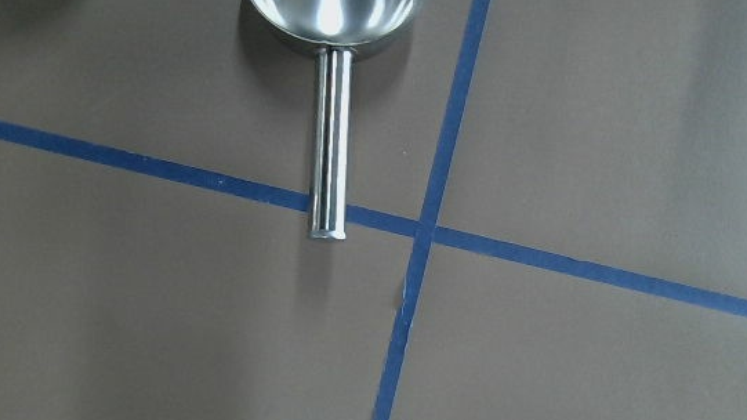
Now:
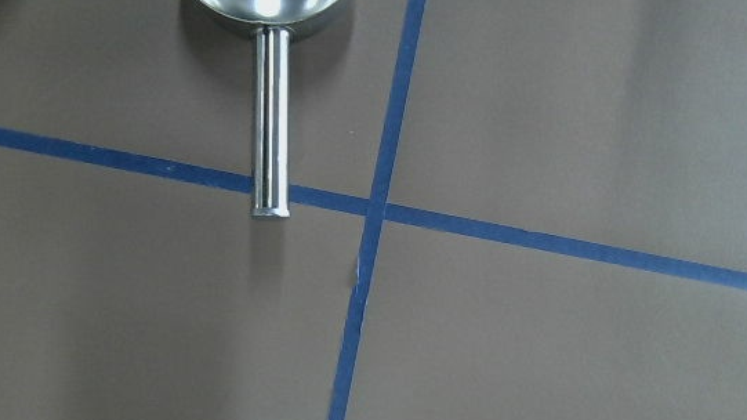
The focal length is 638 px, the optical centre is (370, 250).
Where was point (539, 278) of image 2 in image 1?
[585, 307]
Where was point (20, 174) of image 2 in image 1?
[72, 181]
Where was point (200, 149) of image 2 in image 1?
[253, 164]
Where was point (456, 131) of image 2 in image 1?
[509, 157]
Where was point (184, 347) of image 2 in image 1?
[227, 361]
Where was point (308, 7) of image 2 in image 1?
[370, 26]
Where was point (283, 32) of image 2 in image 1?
[346, 53]
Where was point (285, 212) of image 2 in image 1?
[341, 234]
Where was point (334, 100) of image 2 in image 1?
[389, 120]
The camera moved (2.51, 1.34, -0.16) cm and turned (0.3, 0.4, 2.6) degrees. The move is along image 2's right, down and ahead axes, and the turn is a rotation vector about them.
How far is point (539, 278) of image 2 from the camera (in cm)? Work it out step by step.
Same point in image 1: (585, 307)
Lens distortion: small
Without the rotation = (585, 307) rotated by (-0.3, -0.4, -2.6) degrees = (583, 301)
Parallax in x = 583 - 539 = 44 px
Pixels from centre = 583 - 370 = 213 px
Depth = (focal length * move right - pixels from centre * move ahead) / parallax = (638 * 2.51 - 213 * (-0.16)) / 44 = (1601.38 - (-34.08)) / 44 = 1635.46 / 44 = 37.2 cm
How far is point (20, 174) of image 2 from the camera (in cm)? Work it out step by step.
Same point in image 1: (72, 181)
Lens distortion: small
Without the rotation = (72, 181) rotated by (-0.3, -0.4, -2.6) degrees = (64, 198)
Parallax in x = 64 - 20 = 44 px
Pixels from centre = 64 - 370 = -306 px
Depth = (focal length * move right - pixels from centre * move ahead) / parallax = (638 * 2.51 - (-306) * (-0.16)) / 44 = (1601.38 - 48.96) / 44 = 1552.42 / 44 = 35.3 cm
